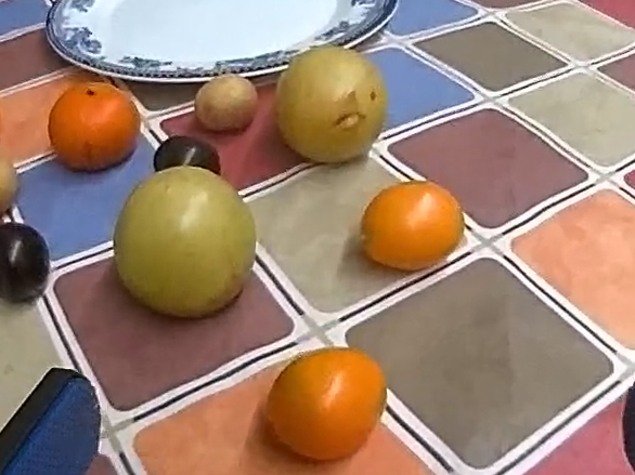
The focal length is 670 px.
Q1. Check which of the plate seen at (197, 8) and the green fruit seen at (185, 227) is farther from the camera.
A1. the plate

Q2. Do you know how wide the orange seen at (324, 404) is?
A2. approximately 2.9 cm

Q3. narrower than 2 cm, the green fruit seen at (185, 227)? (Y/N)
A3. N

